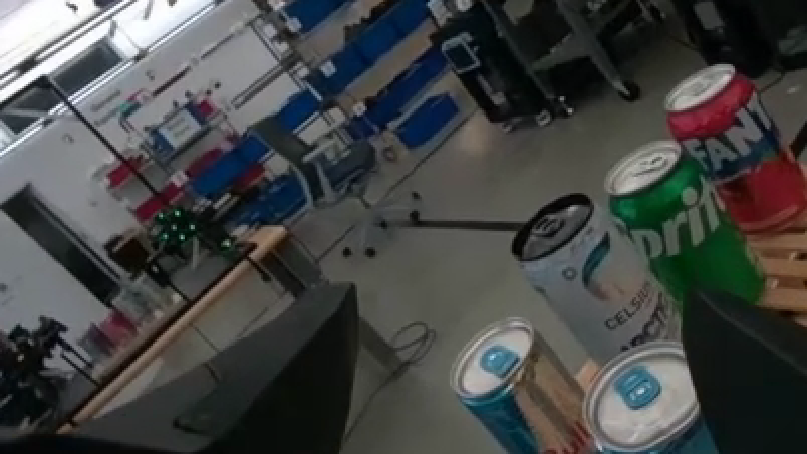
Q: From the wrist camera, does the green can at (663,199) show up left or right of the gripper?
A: right
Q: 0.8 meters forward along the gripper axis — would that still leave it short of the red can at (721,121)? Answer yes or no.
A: No.
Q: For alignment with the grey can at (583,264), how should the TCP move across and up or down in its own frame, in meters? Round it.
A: right by 0.04; down by 0.09
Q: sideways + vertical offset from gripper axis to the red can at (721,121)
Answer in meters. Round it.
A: right by 0.16; down by 0.04
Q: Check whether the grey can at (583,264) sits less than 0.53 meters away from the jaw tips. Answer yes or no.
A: Yes.
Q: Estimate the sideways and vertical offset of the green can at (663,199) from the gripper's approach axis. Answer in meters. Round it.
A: right by 0.10; down by 0.08
